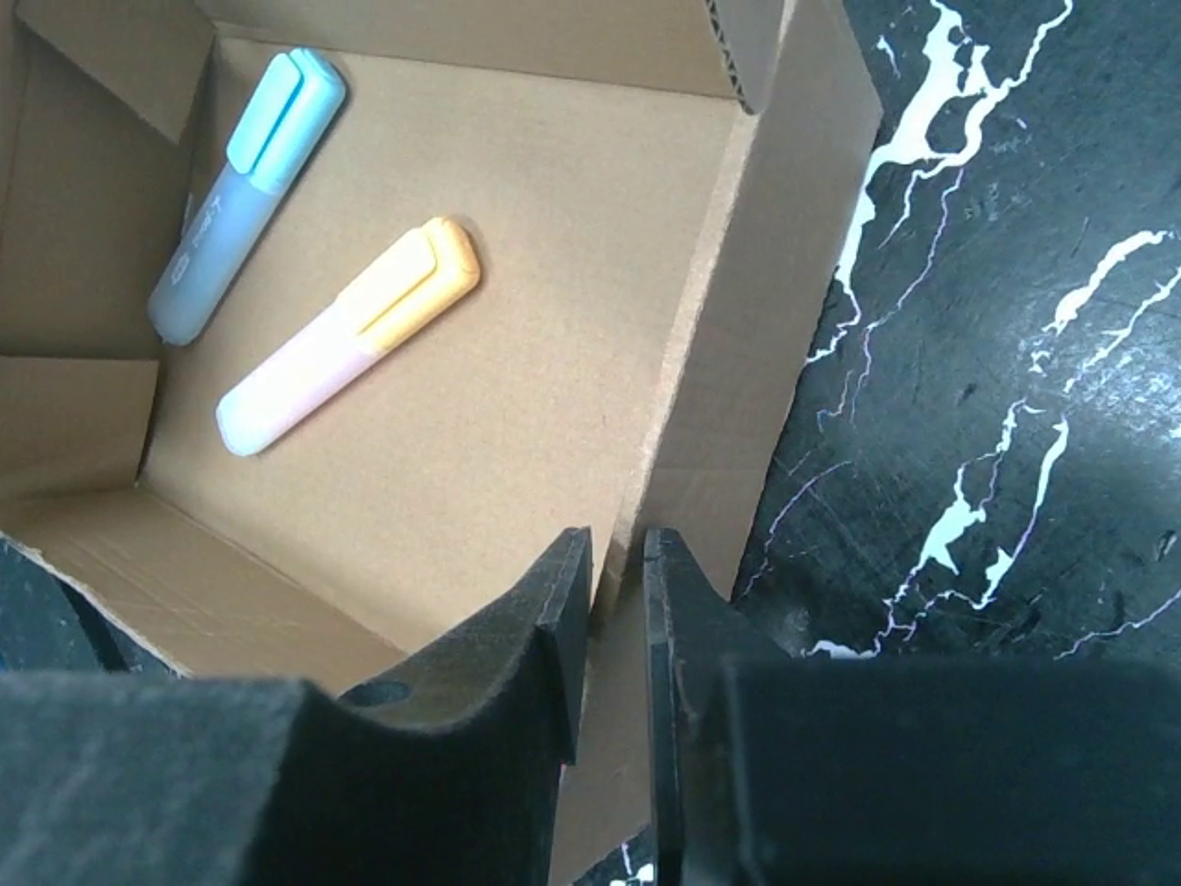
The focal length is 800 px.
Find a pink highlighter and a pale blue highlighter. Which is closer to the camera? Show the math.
Pink highlighter: at (417, 277), depth ~ 23.0 cm
Pale blue highlighter: at (299, 93), depth ~ 25.8 cm
Comparison: 23.0 < 25.8
Closer: pink highlighter
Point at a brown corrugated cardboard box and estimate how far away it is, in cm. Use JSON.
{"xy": [635, 133], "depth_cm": 21.0}
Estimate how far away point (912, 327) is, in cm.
18.0
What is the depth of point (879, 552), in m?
0.182
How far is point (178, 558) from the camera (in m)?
0.265
